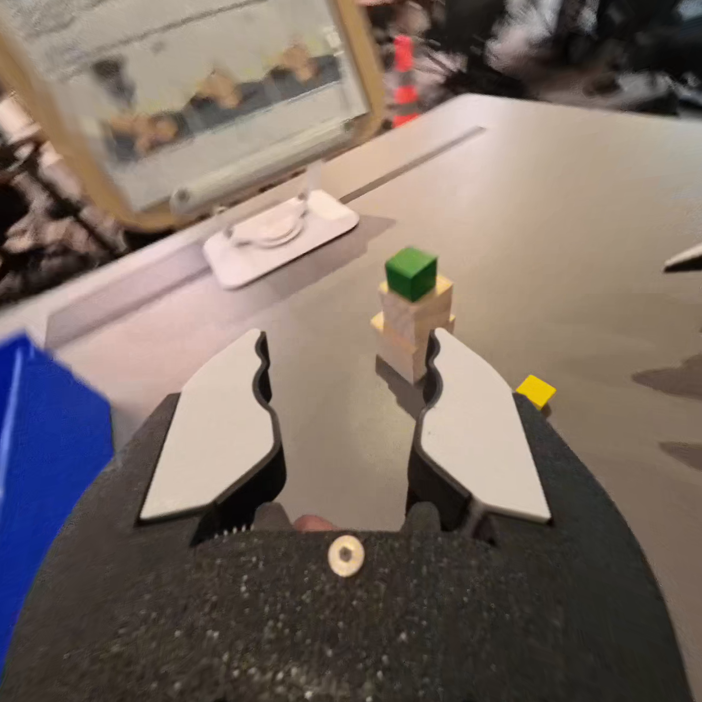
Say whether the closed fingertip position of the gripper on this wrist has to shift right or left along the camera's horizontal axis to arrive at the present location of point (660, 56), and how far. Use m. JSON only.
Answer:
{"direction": "right", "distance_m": 1.442}

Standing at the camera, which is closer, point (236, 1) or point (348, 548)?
point (348, 548)

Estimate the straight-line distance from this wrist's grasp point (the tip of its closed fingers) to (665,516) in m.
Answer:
0.23

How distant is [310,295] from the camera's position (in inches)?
14.46

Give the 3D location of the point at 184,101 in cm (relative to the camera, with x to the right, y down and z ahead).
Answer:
(-15.9, -23.9, 28.1)

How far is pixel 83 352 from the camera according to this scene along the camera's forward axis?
0.38 meters

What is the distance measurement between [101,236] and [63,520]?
2541mm

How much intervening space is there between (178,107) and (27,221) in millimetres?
2941

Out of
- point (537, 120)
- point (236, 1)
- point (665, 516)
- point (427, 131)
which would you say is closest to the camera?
point (665, 516)

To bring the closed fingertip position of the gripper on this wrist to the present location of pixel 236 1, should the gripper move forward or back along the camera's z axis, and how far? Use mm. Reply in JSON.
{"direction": "forward", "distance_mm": 134}

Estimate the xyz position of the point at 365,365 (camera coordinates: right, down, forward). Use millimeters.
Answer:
(14, 15, 290)

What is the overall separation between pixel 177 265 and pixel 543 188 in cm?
55.5

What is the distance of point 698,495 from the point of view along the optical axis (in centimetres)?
18.4

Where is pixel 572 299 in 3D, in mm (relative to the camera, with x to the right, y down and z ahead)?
(217, -50, 289)

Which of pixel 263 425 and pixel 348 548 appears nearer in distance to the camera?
pixel 348 548

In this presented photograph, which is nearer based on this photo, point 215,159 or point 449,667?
point 449,667

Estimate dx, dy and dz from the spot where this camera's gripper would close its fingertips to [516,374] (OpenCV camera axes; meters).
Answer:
(0.144, 0.030, 0.111)

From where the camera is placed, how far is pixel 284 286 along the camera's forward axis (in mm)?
389

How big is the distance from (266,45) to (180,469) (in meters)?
0.40

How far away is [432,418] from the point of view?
0.262 ft

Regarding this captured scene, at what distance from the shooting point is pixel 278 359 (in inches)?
12.38

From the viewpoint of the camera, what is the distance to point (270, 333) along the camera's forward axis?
0.34 m

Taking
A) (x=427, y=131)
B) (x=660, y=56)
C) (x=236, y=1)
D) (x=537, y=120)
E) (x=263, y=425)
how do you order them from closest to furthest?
(x=263, y=425)
(x=236, y=1)
(x=537, y=120)
(x=427, y=131)
(x=660, y=56)

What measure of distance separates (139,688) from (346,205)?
530 millimetres

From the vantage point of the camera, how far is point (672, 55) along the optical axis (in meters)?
1.34

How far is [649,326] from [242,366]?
338 mm

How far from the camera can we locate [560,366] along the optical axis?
251mm
